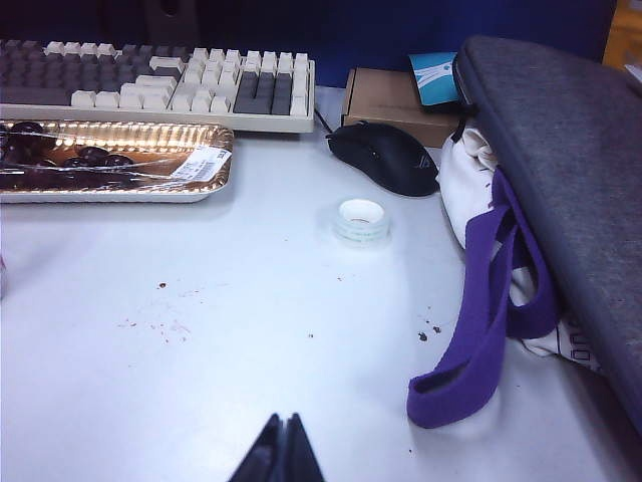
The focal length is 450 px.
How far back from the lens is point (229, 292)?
30.7 centimetres.
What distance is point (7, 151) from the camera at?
39.0 centimetres.
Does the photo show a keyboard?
Yes.
